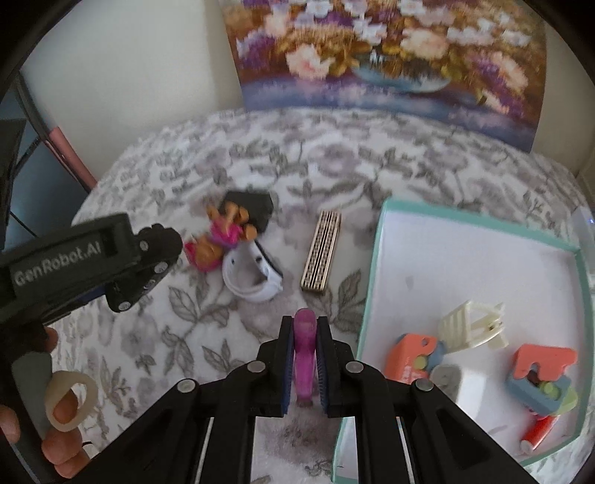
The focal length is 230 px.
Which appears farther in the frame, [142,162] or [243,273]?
[142,162]

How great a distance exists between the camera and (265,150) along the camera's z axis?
1.017 ft

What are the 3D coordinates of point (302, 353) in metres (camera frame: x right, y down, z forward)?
(0.000, 0.044, 0.105)

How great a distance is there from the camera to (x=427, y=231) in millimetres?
198

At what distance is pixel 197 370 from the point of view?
18.0cm

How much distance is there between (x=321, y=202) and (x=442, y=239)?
0.133 meters

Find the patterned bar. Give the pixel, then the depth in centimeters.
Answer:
(322, 255), 19.6 centimeters

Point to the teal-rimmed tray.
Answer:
[376, 260]

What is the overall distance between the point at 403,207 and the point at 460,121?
0.281 metres

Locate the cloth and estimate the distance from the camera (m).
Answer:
[167, 324], 0.207 m

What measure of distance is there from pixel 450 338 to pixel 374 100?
15.03 inches

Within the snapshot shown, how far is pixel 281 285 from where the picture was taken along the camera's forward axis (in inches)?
7.81

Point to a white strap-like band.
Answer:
(253,276)

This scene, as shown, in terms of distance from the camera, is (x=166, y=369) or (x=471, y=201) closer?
(x=166, y=369)

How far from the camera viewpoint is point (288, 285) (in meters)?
0.204

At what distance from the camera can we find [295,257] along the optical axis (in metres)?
0.217

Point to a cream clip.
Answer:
(470, 328)

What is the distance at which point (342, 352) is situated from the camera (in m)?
0.085

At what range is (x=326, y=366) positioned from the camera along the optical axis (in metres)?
0.073

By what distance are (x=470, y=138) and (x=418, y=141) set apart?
0.379 ft

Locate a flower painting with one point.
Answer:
(391, 56)

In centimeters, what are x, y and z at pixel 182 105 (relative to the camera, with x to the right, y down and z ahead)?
(-33.8, -44.4, 46.8)
